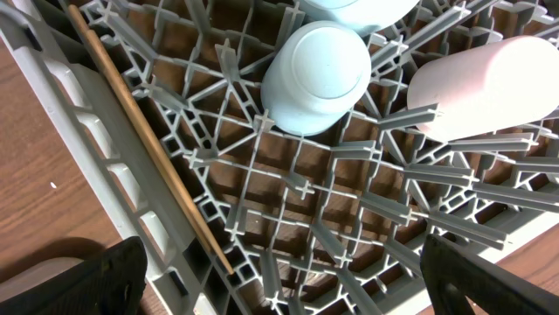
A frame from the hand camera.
Prompt: Identify whether the white cup @ (317, 77) is left or right of the gripper in the image.
Response: right

Prompt: Report the depth value at the white cup @ (317, 77). (in cm) Leave out the unit.
Response: 16.9

